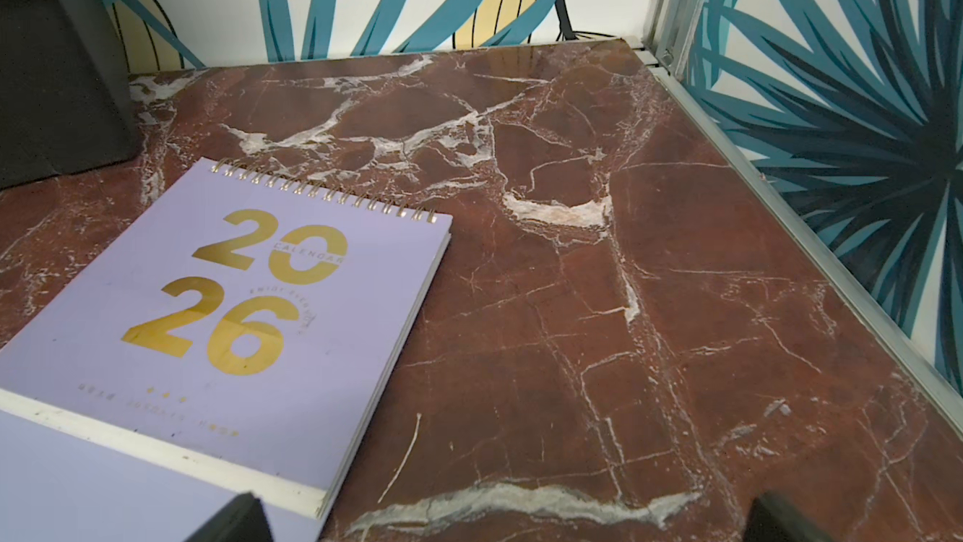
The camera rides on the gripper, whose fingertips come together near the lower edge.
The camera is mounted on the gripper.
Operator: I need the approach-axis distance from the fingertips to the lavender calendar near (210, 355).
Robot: approx. 9.5 cm
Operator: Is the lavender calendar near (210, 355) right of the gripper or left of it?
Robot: left
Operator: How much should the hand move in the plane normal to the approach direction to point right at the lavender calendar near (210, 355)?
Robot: 12.2 cm left, then 4.1 cm down
